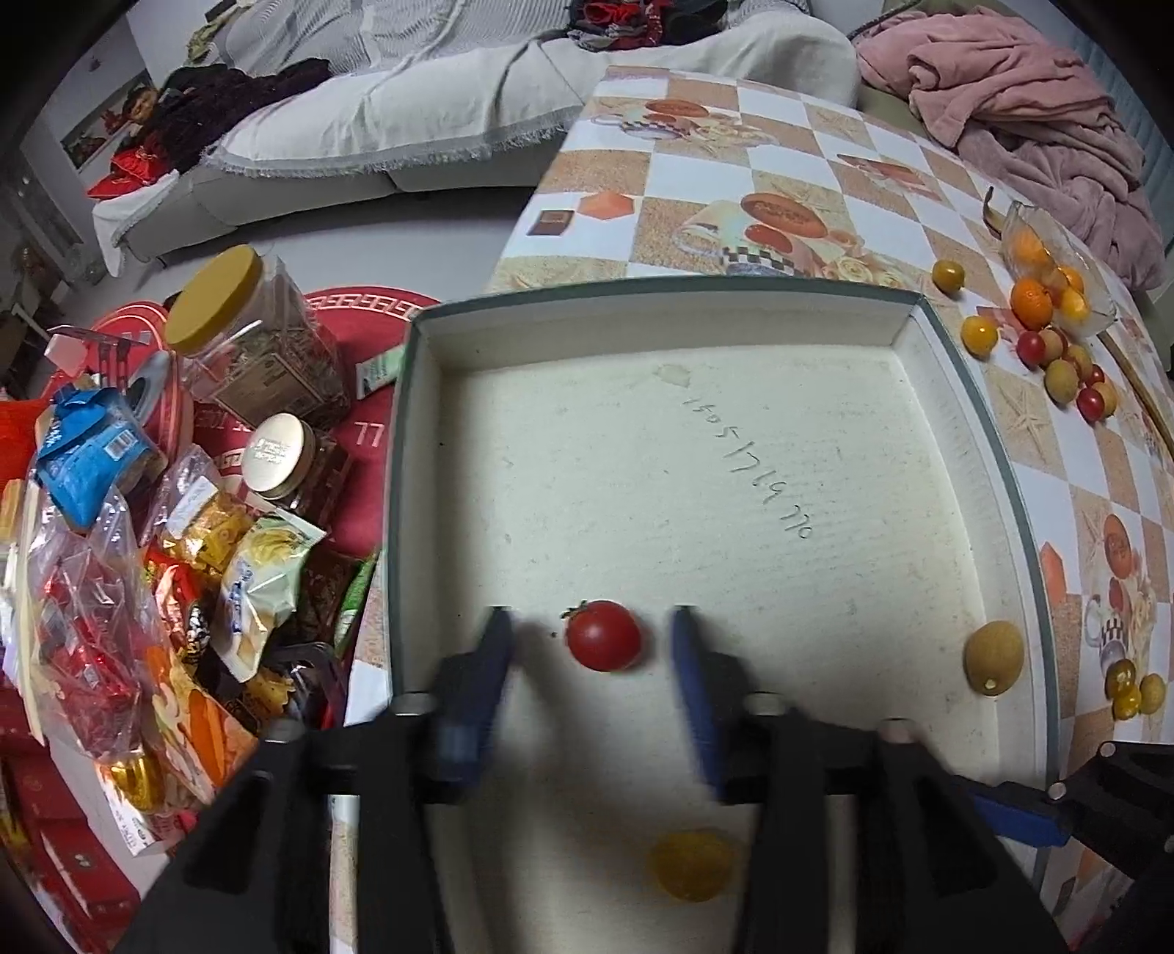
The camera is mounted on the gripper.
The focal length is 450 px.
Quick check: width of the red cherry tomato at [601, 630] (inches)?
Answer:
0.8 in.
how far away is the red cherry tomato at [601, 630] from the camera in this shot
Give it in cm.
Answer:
11.5 cm.
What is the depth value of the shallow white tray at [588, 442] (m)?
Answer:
0.154 m.
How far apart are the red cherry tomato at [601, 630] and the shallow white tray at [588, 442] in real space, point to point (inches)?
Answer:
2.6 in.
